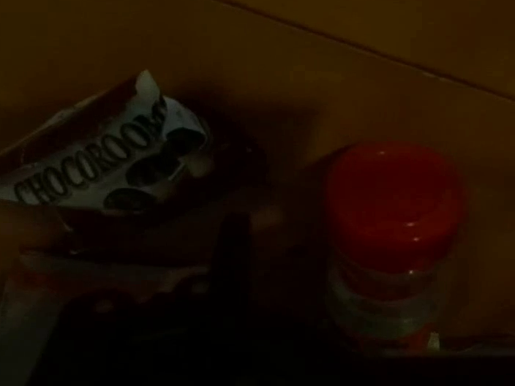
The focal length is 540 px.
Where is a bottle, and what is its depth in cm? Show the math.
Location: (396, 197)
Opposite edges: (332, 246), (449, 246)
Size in pixels = 449 − 332 = 117 px
Physical size ≈ 4.1 cm
Distance from the camera = focal length × physical size / size in pixels = 540 × 4.1 / 117 = 18.9 cm
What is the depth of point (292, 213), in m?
0.260
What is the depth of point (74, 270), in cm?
27.6
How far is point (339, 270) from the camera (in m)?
0.205
